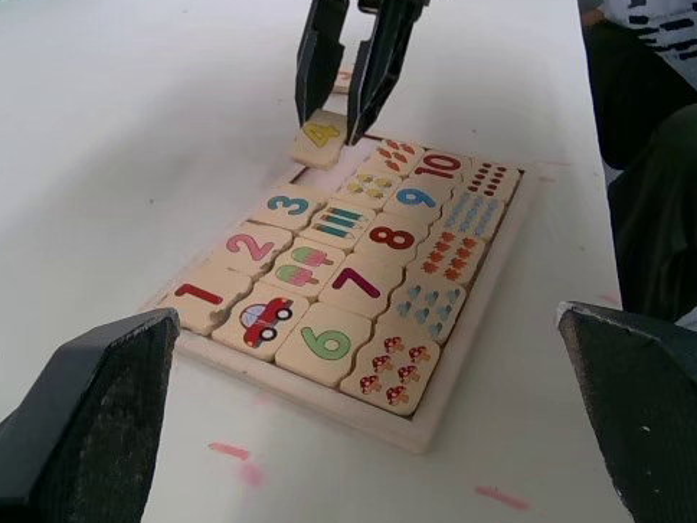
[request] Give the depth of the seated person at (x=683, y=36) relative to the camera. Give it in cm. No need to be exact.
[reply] 83 cm.
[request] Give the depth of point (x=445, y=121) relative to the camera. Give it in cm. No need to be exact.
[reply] 38 cm.
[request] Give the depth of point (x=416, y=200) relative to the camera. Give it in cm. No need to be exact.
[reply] 30 cm.
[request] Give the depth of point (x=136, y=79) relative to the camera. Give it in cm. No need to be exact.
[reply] 42 cm.
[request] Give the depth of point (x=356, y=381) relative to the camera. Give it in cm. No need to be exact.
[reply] 21 cm.
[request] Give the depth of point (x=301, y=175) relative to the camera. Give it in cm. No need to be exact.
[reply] 32 cm.
